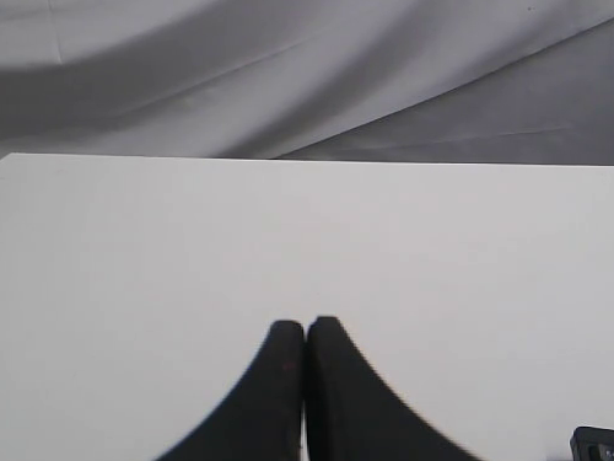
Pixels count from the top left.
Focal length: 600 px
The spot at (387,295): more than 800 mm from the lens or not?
No.
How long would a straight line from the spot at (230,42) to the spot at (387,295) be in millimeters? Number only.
819
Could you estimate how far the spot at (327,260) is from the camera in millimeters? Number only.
491
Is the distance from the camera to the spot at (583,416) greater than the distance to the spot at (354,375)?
Yes.
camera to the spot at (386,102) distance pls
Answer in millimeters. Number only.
1167
